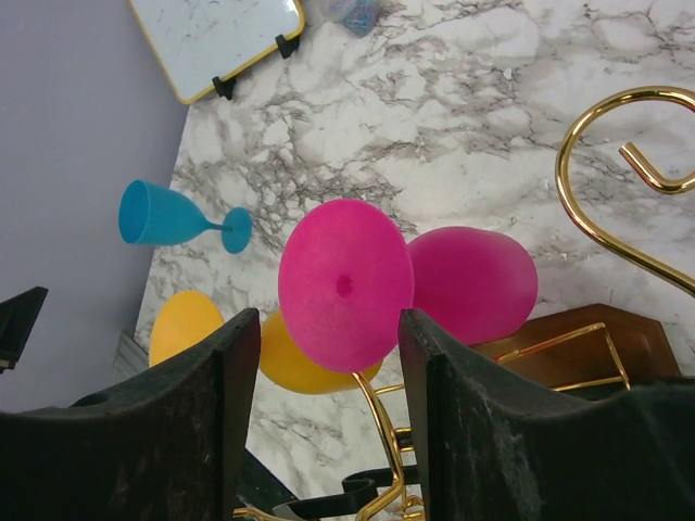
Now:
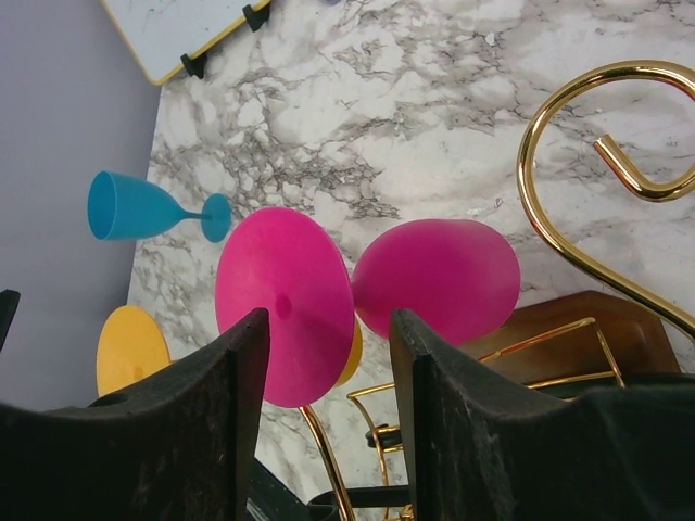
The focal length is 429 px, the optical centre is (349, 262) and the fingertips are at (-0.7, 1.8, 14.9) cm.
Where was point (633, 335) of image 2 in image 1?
[638, 345]
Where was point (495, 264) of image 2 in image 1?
[518, 271]
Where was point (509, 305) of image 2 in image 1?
[527, 311]
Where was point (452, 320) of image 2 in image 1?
[474, 321]
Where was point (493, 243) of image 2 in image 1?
[516, 252]
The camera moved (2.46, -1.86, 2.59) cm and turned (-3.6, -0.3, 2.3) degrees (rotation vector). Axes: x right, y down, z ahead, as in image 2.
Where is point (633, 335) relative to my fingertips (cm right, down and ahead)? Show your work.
Same point in image 1: (638, 345)
Lens distortion: small
Corrected for the turn = (638, 345) rotated by (3.6, 0.3, -2.3) degrees = (641, 306)
Disparity in y = 306 - 335 = -29 px
Pixels from centre = 306 - 262 = 44 px
Depth = (focal length * move down - pixels from centre * move ahead) / disparity = (429 * (-1.86) - 44 * 2.59) / (-29) = (-797.94 - 113.96) / (-29) = -911.9 / (-29) = 31.4 cm
Right of the camera: about 21.1 cm
Down from the camera: about 5.5 cm
From the fingertips = (right, down, depth) - fingertips = (21.1, 5.5, 31.4) - (-0.7, 1.8, 14.9) = (21.8, 3.7, 16.5) cm
Between the fingers? no
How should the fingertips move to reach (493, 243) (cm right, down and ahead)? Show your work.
Same point in image 1: (516, 252)
Lens distortion: small
Corrected for the turn = (516, 252) rotated by (3.6, 0.3, -2.3) degrees = (518, 218)
Disparity in x = 518 - 493 = 25 px
Pixels from centre = 518 - 349 = 169 px
Depth = (focal length * move right - pixels from centre * move ahead) / disparity = (429 * 2.46 - 169 * 2.59) / 25 = (1055.34 - 437.71) / 25 = 617.63 / 25 = 24.7 cm
Right of the camera = (x - centre x) * depth / focal length = (493 - 349) * 24.7 / 429 = 8.3 cm
Down from the camera = (y - centre y) * depth / focal length = (243 - 262) * 24.7 / 429 = -1.1 cm
From the fingertips = (right, down, depth) - fingertips = (8.3, -1.1, 24.7) - (-0.7, 1.8, 14.9) = (9.0, -2.9, 9.8) cm
Between the fingers? no
